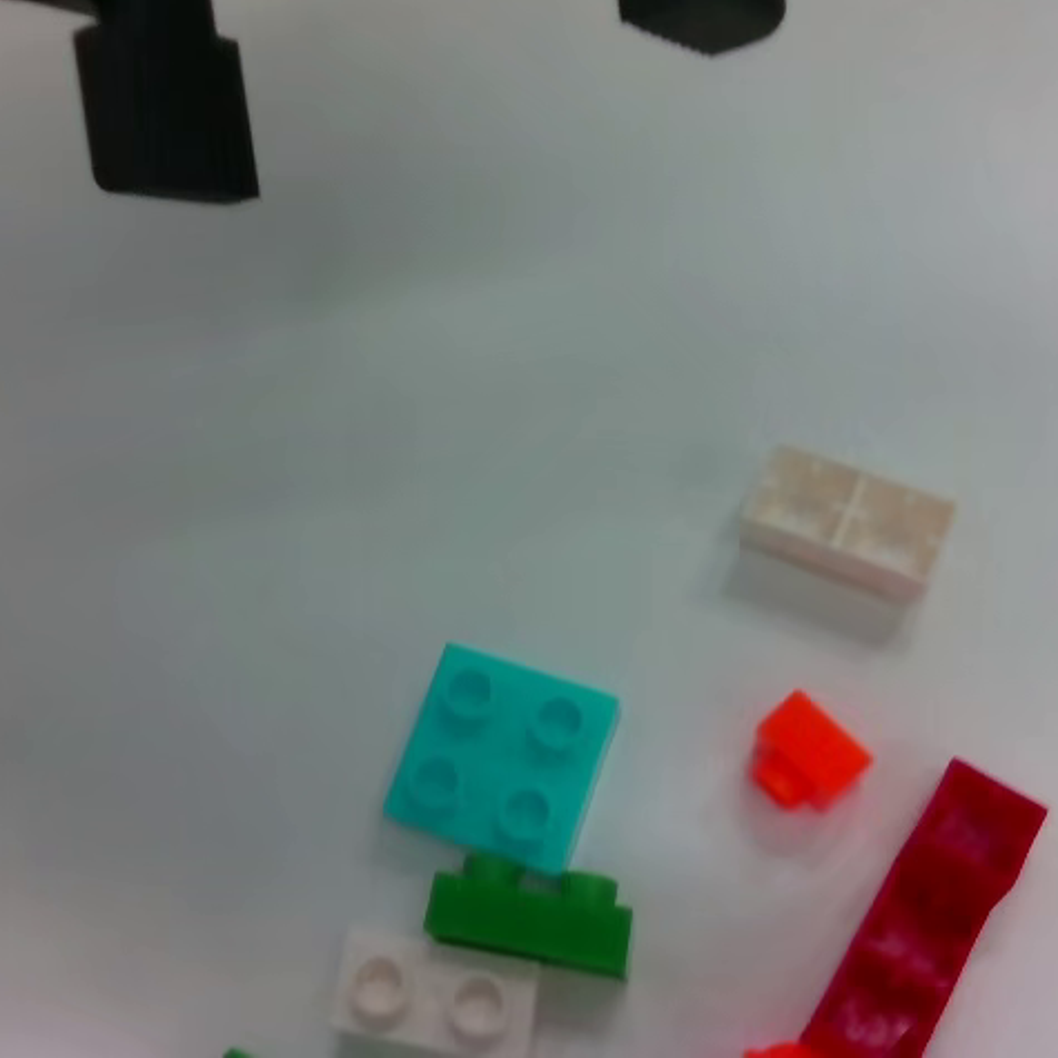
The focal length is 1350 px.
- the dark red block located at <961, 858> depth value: 8 inches
